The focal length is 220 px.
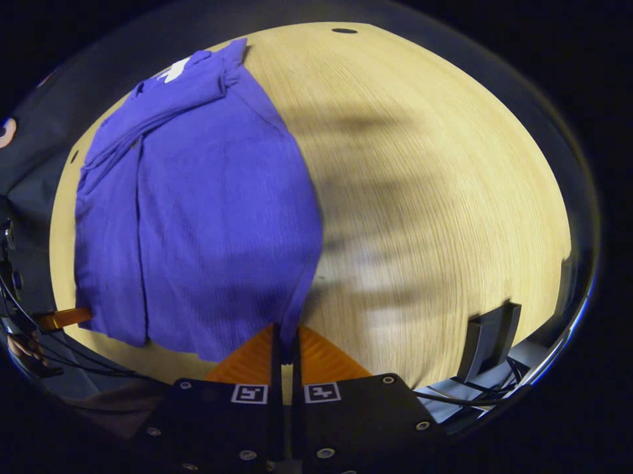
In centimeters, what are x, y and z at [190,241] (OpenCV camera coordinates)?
(-9.3, 0.3, 13.7)

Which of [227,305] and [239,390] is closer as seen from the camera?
[239,390]

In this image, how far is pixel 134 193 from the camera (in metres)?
0.150

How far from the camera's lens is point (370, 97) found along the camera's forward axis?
0.158 metres

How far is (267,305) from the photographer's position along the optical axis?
129 mm

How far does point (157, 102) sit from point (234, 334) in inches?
13.00

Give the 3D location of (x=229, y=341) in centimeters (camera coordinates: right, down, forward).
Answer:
(-5.8, 8.4, 12.3)

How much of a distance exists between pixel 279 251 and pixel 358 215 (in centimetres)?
6.0

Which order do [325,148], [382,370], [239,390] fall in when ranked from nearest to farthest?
[239,390] → [382,370] → [325,148]

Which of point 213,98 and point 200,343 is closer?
point 200,343

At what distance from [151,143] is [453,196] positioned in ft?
1.024

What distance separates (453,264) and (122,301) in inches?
11.69

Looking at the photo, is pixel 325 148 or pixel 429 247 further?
pixel 325 148

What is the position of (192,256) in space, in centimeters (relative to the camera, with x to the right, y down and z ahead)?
(-9.0, 1.6, 13.5)

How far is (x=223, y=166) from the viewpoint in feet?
0.487

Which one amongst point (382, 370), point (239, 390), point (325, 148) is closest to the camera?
point (239, 390)

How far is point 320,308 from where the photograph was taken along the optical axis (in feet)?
0.439

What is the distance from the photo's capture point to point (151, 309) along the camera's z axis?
134mm

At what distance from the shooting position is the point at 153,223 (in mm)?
142

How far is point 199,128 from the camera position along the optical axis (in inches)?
6.48

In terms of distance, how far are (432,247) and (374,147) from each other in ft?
0.311

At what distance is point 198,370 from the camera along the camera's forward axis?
132 millimetres

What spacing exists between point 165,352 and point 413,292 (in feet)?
0.748
